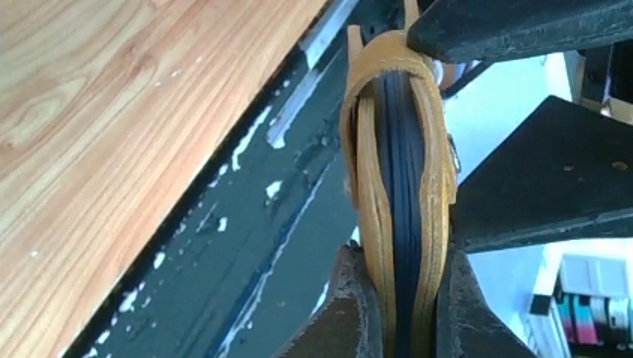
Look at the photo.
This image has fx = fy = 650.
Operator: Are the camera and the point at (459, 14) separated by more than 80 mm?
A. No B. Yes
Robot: B.
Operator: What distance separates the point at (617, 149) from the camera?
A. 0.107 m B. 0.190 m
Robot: B.
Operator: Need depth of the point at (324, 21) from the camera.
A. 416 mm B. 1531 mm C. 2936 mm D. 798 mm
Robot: A.
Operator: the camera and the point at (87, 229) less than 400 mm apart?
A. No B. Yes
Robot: B.
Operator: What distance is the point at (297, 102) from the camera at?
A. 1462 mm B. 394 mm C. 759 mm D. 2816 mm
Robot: B.
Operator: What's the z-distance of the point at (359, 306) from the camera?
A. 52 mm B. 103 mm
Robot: B.
